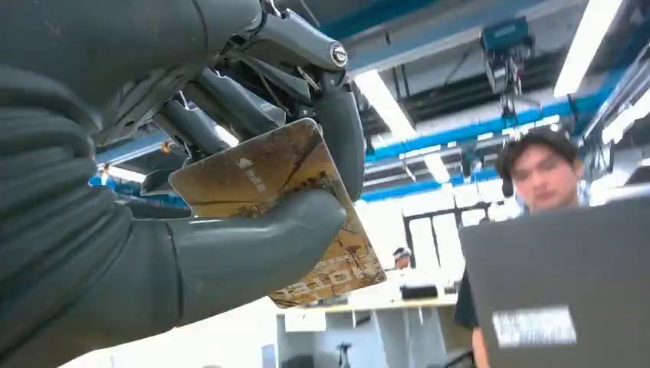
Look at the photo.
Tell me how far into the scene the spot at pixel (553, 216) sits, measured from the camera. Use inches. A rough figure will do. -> The depth is 11 in.
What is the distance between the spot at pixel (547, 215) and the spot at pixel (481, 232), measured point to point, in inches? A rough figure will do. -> They're about 2 in apart.
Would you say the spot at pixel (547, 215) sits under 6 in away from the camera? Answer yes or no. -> no
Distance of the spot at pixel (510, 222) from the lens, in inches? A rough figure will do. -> About 12 in.
